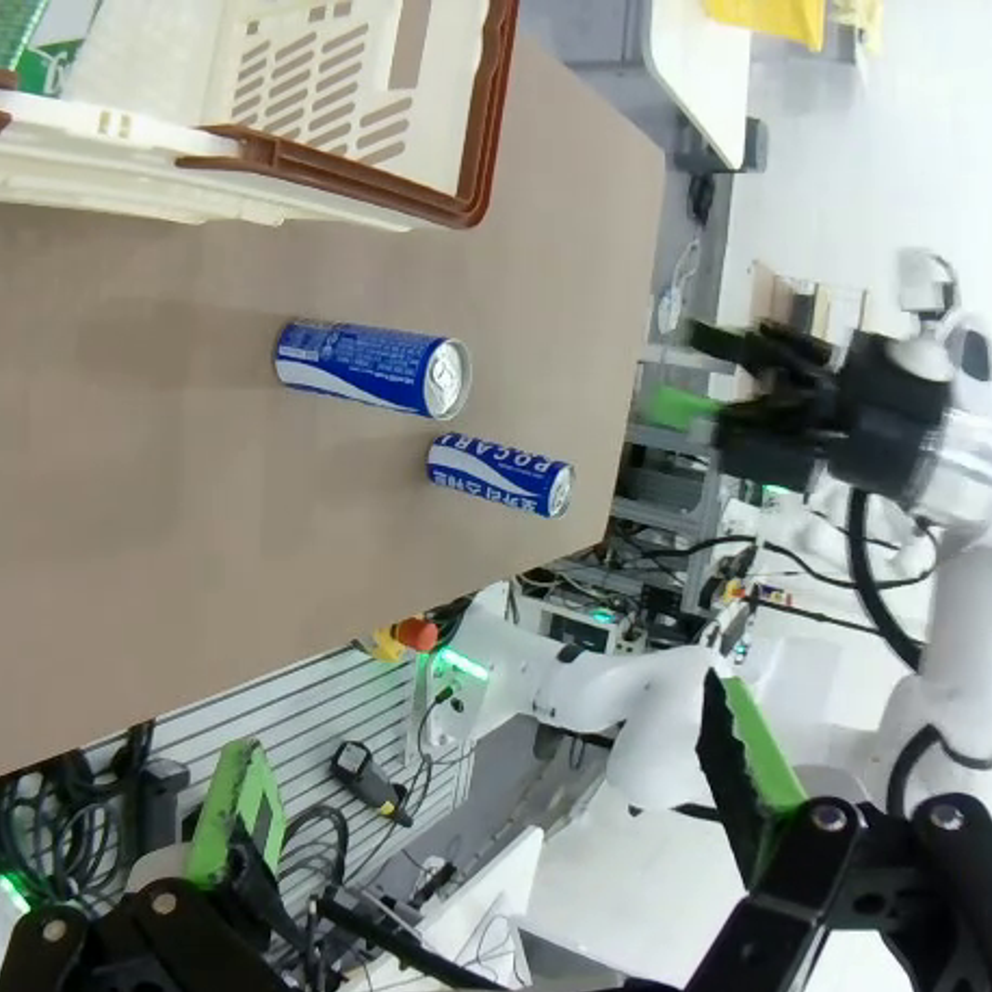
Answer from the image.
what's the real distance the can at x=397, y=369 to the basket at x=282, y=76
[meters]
That's roughly 0.191 m.
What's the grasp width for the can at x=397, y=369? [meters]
0.048 m or so.
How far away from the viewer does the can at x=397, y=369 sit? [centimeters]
About 47.8 cm from the camera.
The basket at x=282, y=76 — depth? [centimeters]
It's 38.2 cm away.
